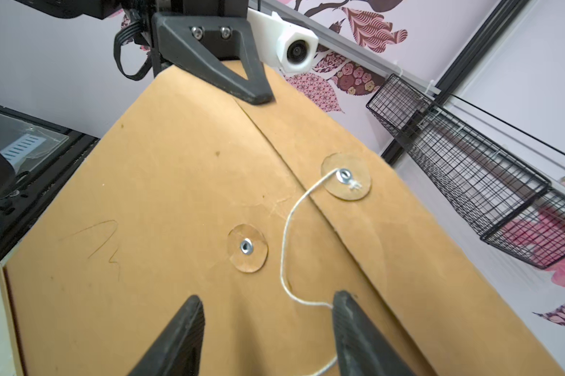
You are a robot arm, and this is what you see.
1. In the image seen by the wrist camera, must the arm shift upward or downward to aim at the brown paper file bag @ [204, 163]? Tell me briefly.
Needs to go up.
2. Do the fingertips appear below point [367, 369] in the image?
No.
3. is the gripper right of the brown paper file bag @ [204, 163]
yes
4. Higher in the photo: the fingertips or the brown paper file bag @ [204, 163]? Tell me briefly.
The brown paper file bag @ [204, 163] is higher in the photo.
